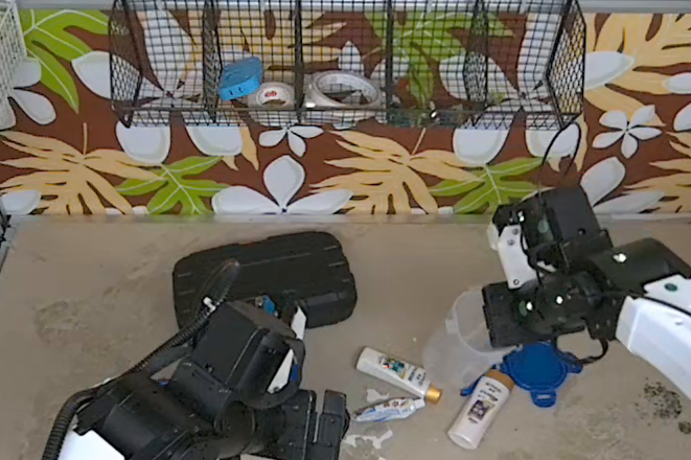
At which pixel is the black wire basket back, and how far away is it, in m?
(444, 43), 0.990 m
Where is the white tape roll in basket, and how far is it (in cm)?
(338, 84), 100.3 cm
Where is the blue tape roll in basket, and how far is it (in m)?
(240, 77), 0.975 m
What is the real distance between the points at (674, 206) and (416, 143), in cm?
45.7
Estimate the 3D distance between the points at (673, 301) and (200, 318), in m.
0.626
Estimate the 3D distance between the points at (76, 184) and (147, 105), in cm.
20.7
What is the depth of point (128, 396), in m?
0.531
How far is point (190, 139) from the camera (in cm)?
115.3
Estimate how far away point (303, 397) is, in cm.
66.8
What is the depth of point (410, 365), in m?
1.027
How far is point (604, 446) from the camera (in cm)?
98.7
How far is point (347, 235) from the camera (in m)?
1.219
